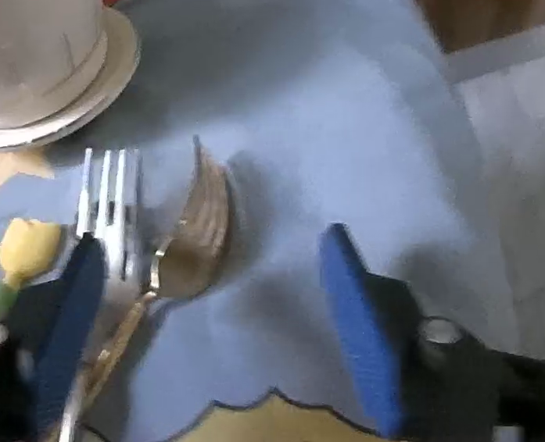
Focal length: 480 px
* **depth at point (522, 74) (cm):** 91.5
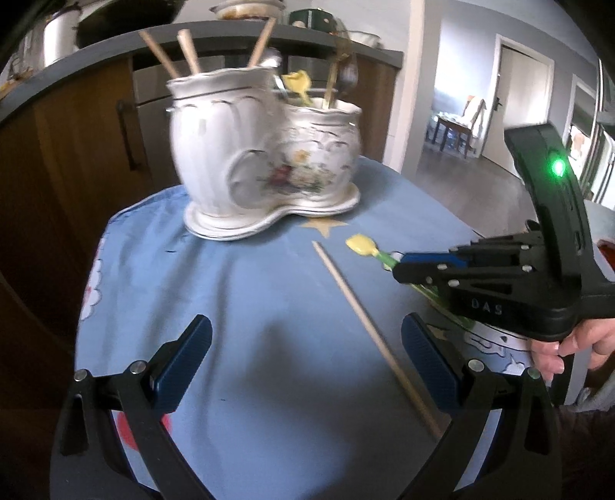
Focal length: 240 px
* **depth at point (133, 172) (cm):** 37.1
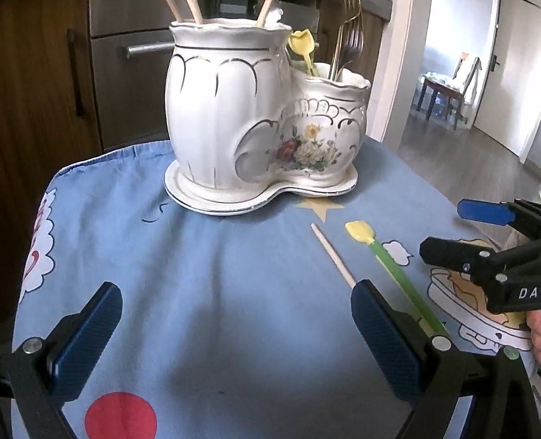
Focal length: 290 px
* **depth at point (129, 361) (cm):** 12.9
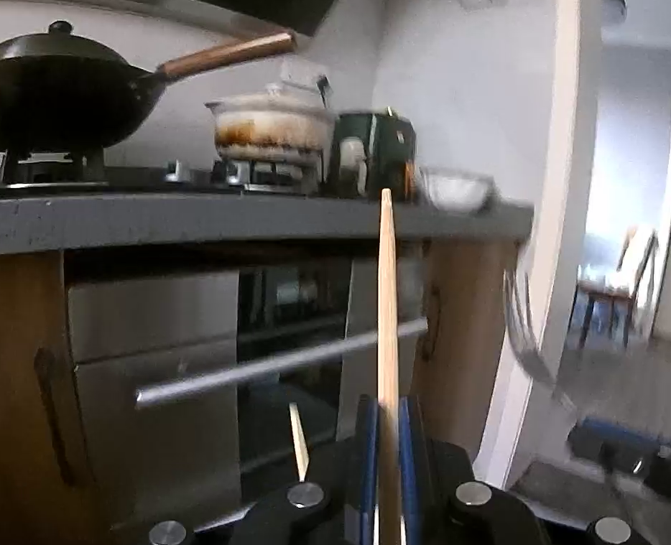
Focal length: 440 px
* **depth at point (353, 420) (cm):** 71.7
